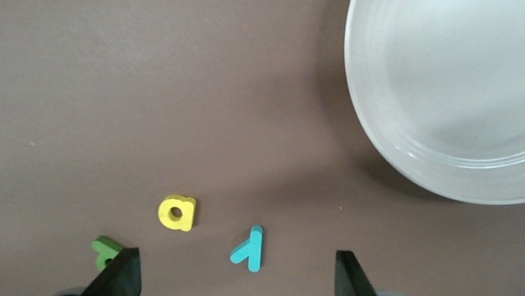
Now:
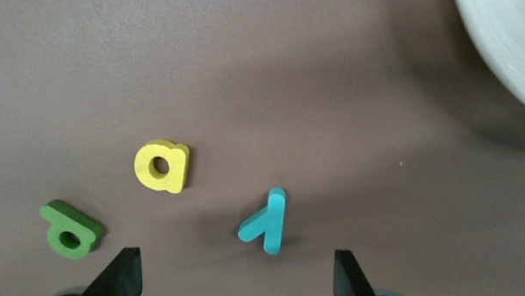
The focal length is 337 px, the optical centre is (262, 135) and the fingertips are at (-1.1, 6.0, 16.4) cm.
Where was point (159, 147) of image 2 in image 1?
[175, 200]
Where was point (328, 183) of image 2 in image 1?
[291, 221]
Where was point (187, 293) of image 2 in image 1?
out of view
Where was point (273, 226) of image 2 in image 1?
[254, 251]
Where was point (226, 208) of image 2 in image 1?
[222, 241]
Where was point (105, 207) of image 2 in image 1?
[136, 240]
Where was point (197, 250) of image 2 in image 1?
[201, 270]
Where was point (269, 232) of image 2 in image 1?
[252, 256]
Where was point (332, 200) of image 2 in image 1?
[294, 233]
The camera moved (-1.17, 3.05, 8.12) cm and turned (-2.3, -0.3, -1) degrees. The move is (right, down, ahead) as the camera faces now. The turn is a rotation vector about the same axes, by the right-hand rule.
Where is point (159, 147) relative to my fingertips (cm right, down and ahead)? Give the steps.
In image 1: (175, 200)
Lens distortion: small
With the camera's turn undone = (175, 200) rotated by (2.3, 0.3, 1) degrees = (176, 184)
Shift in y = 184 - 147 = 37 px
Pixels from centre = 184 - 135 = 49 px
Depth = (focal length * move down - pixels from centre * move ahead) / shift = (337 * 3.05 - 49 * 8.12) / 37 = (1027.85 - 397.88) / 37 = 629.97 / 37 = 17.0 cm
Right of the camera = (x - centre x) * depth / focal length = (159 - 262) * 17.0 / 337 = -5.2 cm
Down from the camera = (y - centre y) * depth / focal length = (147 - 135) * 17.0 / 337 = 0.6 cm
From the fingertips = (right, down, depth) - fingertips = (-5.2, 0.6, 17.0) - (-1.1, 6.0, 16.4) = (-4.1, -5.4, 0.6) cm
Is that point where the fingertips would close? no
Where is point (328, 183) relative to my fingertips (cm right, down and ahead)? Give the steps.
In image 1: (291, 221)
Lens distortion: small
With the camera's turn undone = (291, 221) rotated by (2.3, 0.3, 1) degrees = (291, 207)
Shift in x = 291 - 328 = -37 px
Pixels from centre = 291 - 262 = 29 px
Depth = (focal length * move right - pixels from centre * move ahead) / shift = (337 * (-1.17) - 29 * 8.12) / (-37) = (-394.29 - 235.48) / (-37) = -629.77 / (-37) = 17.0 cm
Right of the camera = (x - centre x) * depth / focal length = (328 - 262) * 17.0 / 337 = 3.3 cm
Down from the camera = (y - centre y) * depth / focal length = (183 - 135) * 17.0 / 337 = 2.4 cm
From the fingertips = (right, down, depth) - fingertips = (3.3, 2.4, 17.0) - (-1.1, 6.0, 16.4) = (4.4, -3.6, 0.6) cm
Is that point where the fingertips would close? no
